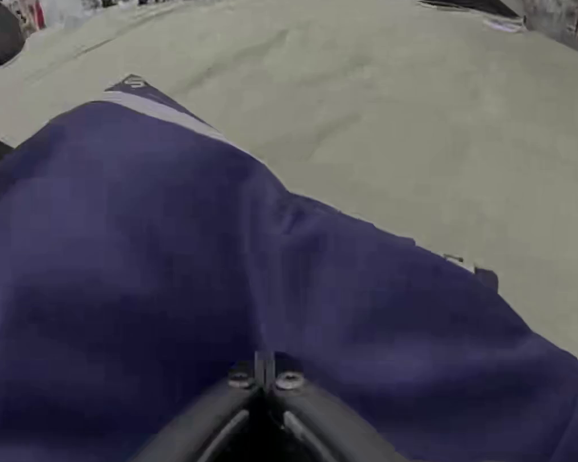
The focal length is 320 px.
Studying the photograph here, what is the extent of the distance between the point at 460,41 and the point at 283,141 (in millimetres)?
414

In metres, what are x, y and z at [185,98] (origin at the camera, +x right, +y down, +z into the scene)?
(-0.096, -0.125, 0.278)

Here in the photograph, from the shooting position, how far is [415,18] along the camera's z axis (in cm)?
50.8

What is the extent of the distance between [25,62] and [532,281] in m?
0.945

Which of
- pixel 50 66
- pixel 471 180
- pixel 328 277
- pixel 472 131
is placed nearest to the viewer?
pixel 328 277

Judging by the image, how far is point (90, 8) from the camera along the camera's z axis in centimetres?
261.4

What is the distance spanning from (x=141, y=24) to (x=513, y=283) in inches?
30.40

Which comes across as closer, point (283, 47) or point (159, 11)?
point (283, 47)

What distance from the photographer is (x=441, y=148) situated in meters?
0.214

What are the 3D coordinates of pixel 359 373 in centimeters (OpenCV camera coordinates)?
(2.4, 4.8, 10.1)

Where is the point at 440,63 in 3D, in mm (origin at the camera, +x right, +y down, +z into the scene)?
(187, -199, 332)

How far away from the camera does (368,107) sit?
0.828ft

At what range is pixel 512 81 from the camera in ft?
1.024

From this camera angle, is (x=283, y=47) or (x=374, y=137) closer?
(x=374, y=137)

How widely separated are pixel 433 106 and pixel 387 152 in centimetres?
9.5

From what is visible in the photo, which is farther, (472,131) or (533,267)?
(472,131)

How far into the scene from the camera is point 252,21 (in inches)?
18.46

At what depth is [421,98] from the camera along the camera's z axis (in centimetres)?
26.5

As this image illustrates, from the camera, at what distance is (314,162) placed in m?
0.206

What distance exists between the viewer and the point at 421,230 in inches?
6.54

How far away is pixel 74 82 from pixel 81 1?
12.524ft

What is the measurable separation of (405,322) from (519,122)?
10.19 inches

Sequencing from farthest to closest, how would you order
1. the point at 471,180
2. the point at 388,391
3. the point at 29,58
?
1. the point at 29,58
2. the point at 471,180
3. the point at 388,391
